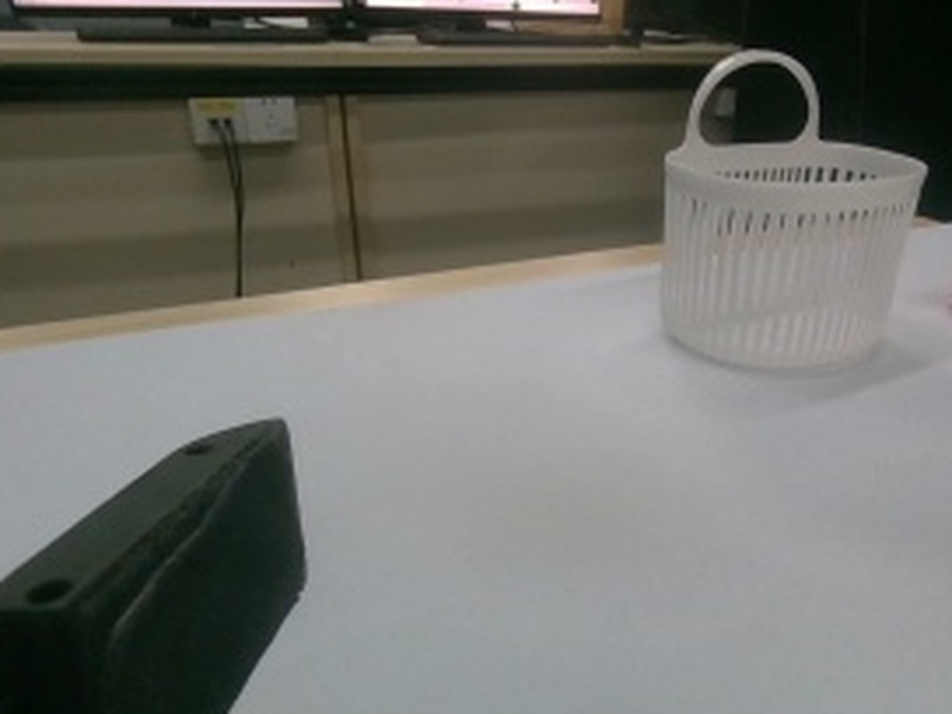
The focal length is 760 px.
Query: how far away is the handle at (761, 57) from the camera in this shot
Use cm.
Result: Estimated at 38.4 cm.
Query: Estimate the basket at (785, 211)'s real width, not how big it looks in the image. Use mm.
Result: Approximately 117 mm.
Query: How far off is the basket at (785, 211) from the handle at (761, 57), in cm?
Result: Close to 10.3 cm.
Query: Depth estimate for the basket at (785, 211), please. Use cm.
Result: Its depth is about 33.4 cm.
